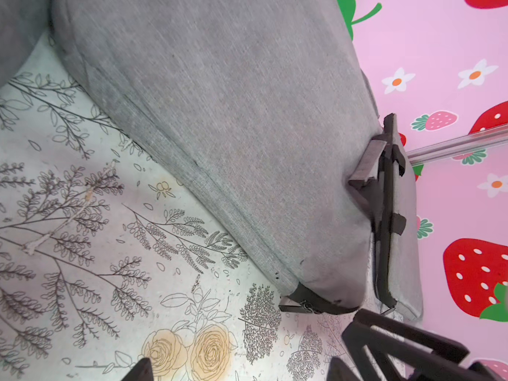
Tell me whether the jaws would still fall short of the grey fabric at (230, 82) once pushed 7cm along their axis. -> Yes.
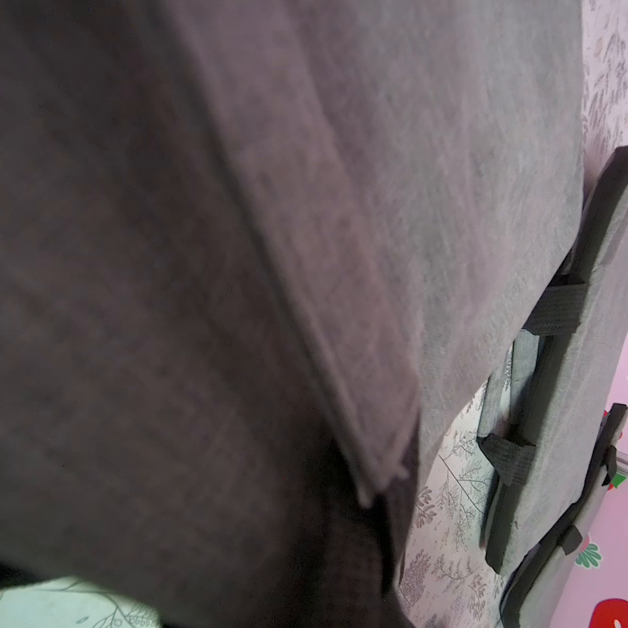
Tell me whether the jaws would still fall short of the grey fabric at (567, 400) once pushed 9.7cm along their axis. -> Yes.
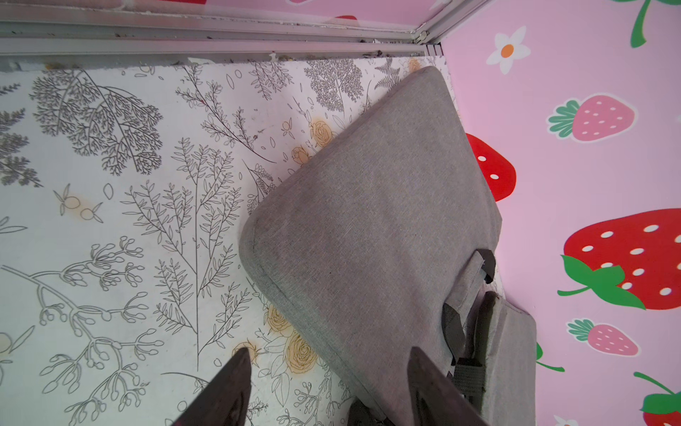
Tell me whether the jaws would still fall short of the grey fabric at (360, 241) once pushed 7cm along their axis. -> Yes.
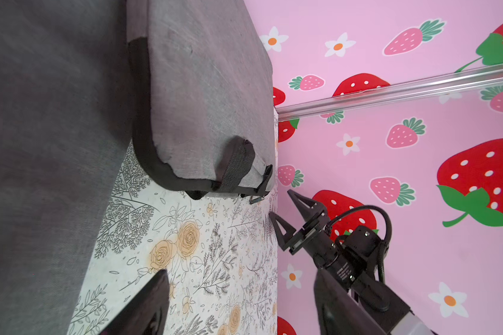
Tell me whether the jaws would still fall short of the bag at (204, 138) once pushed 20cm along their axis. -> No.
